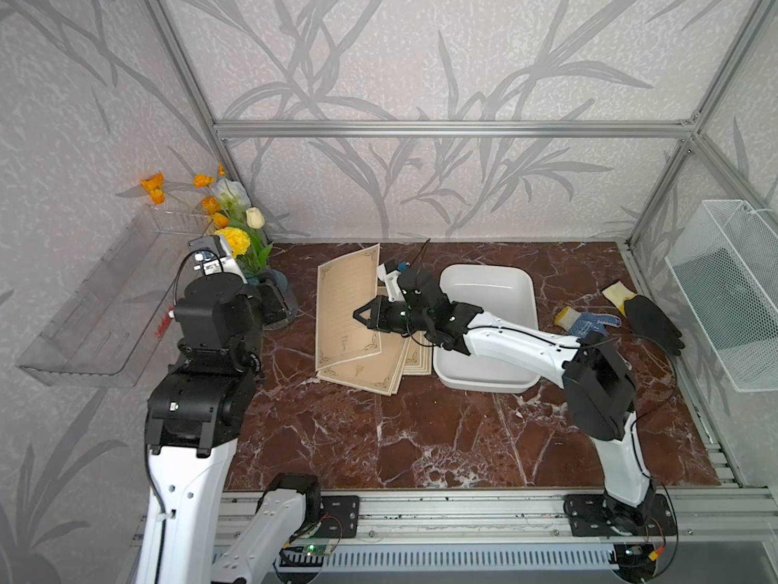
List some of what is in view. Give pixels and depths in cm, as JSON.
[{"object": "black yellow work glove", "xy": [659, 333], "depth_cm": 100.6}, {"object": "aluminium cage frame", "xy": [690, 132], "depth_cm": 95.7}, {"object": "right circuit board with wires", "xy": [636, 564], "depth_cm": 72.6}]
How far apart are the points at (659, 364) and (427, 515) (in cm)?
66.3
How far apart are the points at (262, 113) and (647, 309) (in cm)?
112.7
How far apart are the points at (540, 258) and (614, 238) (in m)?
0.275
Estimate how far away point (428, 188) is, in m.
1.133
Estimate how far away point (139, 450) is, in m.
0.754
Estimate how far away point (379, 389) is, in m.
0.920
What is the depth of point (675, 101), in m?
0.930
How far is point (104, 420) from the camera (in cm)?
67.0
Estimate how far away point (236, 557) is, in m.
0.491
